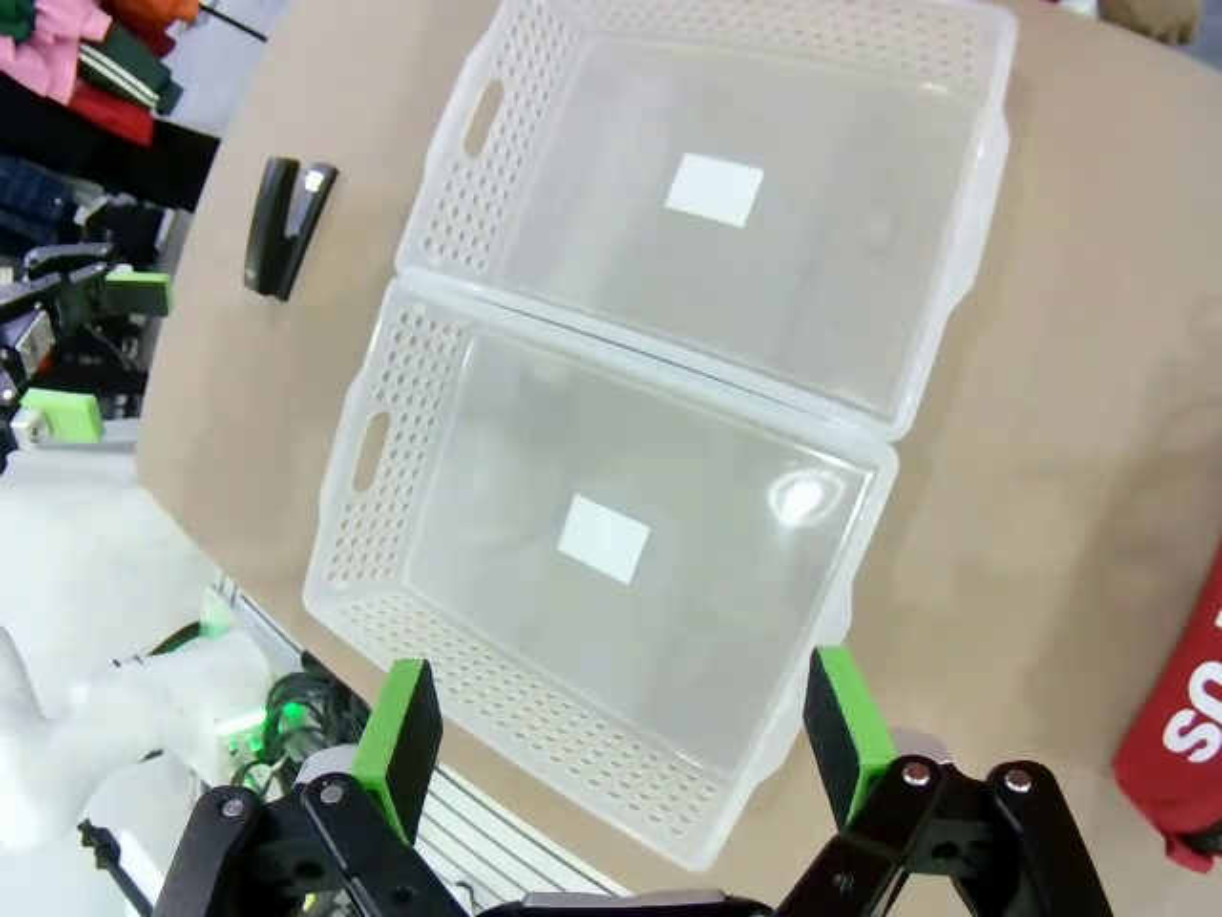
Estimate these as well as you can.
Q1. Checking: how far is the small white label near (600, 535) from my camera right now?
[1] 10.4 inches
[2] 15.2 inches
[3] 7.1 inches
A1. 2

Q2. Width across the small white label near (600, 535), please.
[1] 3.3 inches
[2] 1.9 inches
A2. 2

